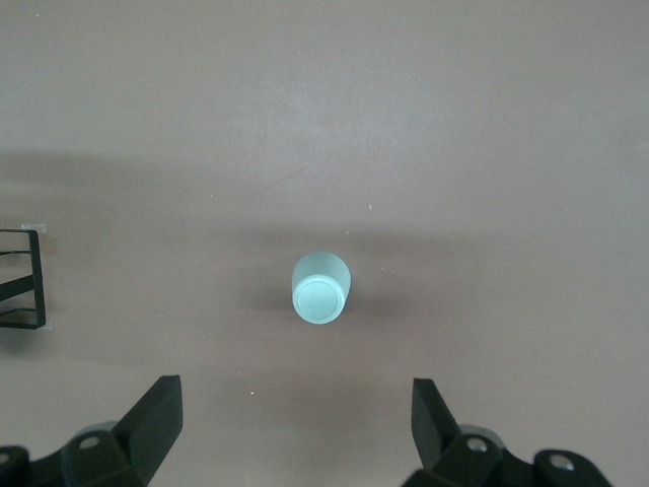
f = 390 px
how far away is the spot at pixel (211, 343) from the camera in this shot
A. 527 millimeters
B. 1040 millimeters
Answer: A.
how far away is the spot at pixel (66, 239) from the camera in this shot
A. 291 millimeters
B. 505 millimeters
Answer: B.
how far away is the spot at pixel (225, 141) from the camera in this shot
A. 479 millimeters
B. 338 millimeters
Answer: A.
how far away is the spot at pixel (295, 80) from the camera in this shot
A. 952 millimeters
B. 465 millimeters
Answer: B.
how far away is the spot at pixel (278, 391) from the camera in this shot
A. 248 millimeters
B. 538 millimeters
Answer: B.
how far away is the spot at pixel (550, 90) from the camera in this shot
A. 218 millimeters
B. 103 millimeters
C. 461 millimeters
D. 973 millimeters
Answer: C.
